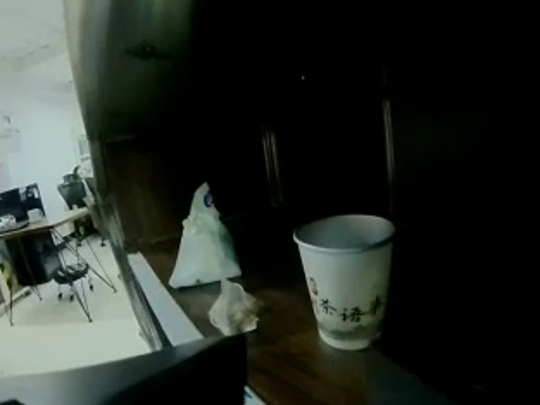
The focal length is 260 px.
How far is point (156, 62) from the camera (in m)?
0.189
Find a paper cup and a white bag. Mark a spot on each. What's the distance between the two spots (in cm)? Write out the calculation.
Paper cup: at (344, 250), depth: about 14.1 cm
White bag: at (206, 259), depth: about 28.5 cm
Difference in the image plane: about 14.1 cm
Depth difference = 28.5 - 14.1 = 14.4 cm
Straight-line distance = sqrt(difference in the image plane^2 + depth difference^2) = sqrt(14.1^2 + 14.4^2) = 20.2 cm
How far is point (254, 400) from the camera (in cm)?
13.7
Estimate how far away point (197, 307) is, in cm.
24.3
